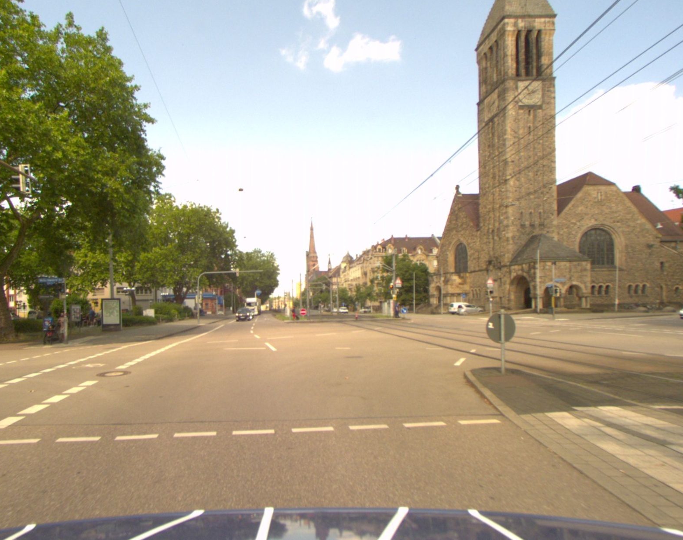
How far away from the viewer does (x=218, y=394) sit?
7.00m

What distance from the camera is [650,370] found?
33.2ft

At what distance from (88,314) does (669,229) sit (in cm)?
8478

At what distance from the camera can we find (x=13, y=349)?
16.0 metres

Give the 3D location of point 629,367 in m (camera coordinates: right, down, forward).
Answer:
(6.43, 2.32, 10.34)

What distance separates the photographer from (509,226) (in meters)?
61.0

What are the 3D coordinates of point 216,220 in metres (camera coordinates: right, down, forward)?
(-19.14, -7.44, 58.07)

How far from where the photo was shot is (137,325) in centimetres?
3361

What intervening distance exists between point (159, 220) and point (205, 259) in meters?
9.48

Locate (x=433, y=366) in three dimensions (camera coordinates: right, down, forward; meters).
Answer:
(2.16, 2.44, 10.25)

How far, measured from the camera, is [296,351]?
44.6 feet

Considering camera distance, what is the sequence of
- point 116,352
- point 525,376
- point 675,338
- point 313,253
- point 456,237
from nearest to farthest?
point 525,376
point 116,352
point 675,338
point 313,253
point 456,237

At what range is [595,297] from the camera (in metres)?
64.6

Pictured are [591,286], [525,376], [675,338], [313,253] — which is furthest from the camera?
[591,286]

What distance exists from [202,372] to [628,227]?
7217 centimetres

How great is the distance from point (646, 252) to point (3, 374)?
254ft

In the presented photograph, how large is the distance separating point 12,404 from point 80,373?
124 inches

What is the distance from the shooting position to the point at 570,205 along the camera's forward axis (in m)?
65.0

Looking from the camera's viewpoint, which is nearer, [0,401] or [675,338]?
[0,401]

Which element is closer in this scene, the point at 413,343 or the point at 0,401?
the point at 0,401

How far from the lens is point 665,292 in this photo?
68.1m

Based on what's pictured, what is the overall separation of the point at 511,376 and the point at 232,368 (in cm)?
627

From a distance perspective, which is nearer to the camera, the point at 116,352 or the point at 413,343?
the point at 116,352
